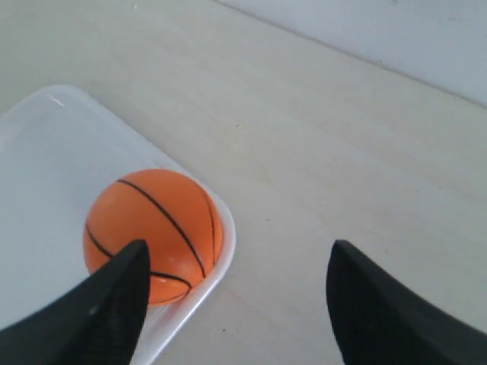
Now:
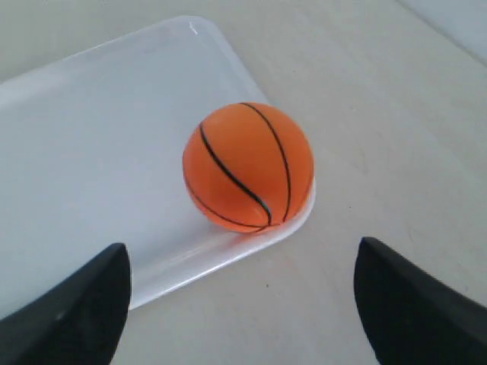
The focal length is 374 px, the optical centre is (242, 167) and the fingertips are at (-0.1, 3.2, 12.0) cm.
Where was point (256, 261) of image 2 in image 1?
[206, 311]
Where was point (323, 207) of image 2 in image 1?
[246, 229]
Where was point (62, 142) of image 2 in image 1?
out of view
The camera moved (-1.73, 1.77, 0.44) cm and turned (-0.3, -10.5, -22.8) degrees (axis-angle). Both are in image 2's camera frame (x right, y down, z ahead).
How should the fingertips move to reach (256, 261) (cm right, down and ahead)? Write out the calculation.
In image 1: (206, 311)
Lens distortion: small
With the camera's turn undone = (206, 311) rotated by (0.3, 10.5, 22.8) degrees = (221, 295)
Shift in x = 221 - 256 = -35 px
Pixels from centre = 221 - 242 = -21 px
Depth = (focal length · move right - pixels from centre · move ahead) / shift = (374 · (-1.73) - (-21) · 0.44) / (-35) = (-647.02 - (-9.24)) / (-35) = -637.78 / (-35) = 18.2 cm
Right of the camera = (x - centre x) · depth / focal length = (256 - 242) · 18.2 / 374 = 0.7 cm
Down from the camera = (y - centre y) · depth / focal length = (261 - 167) · 18.2 / 374 = 4.6 cm
From the fingertips = (right, down, depth) - fingertips = (0.7, 4.6, 18.2) - (-0.1, 3.2, 12.0) = (0.8, 1.4, 6.2) cm
Would the fingertips close on that exact spot? no
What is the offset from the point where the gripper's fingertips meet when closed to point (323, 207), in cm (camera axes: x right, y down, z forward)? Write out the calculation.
In image 1: (246, 229)
Lens distortion: small
With the camera's turn undone = (246, 229) rotated by (0.3, 10.5, 22.8) degrees = (289, 238)
Shift in x = 289 - 323 = -34 px
Pixels from centre = 289 - 242 = 47 px
Depth = (focal length · move right - pixels from centre · move ahead) / shift = (374 · (-1.73) - 47 · 0.44) / (-34) = (-647.02 - 20.68) / (-34) = -667.7 / (-34) = 19.6 cm
Right of the camera = (x - centre x) · depth / focal length = (323 - 242) · 19.6 / 374 = 4.2 cm
Down from the camera = (y - centre y) · depth / focal length = (207 - 167) · 19.6 / 374 = 2.1 cm
From the fingertips = (right, down, depth) - fingertips = (4.2, 2.1, 19.6) - (-0.1, 3.2, 12.0) = (4.3, -1.1, 7.6) cm
Would the fingertips close on that exact spot? no
